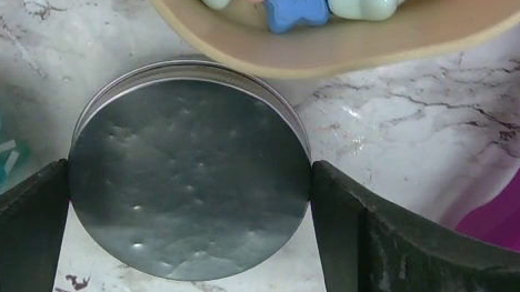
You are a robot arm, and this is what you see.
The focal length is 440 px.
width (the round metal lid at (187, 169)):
78 millimetres
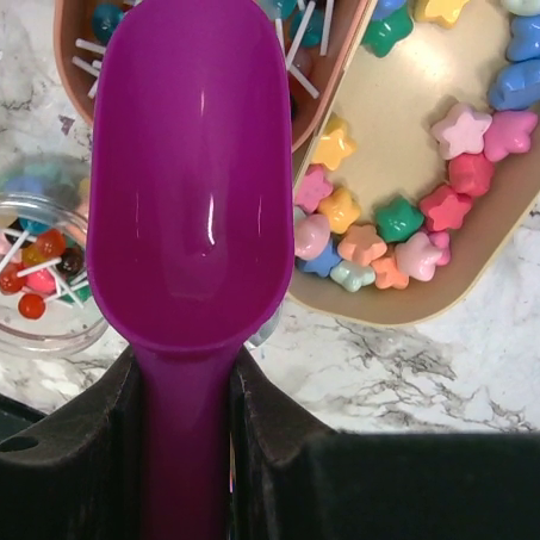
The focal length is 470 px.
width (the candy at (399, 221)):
21 millimetres
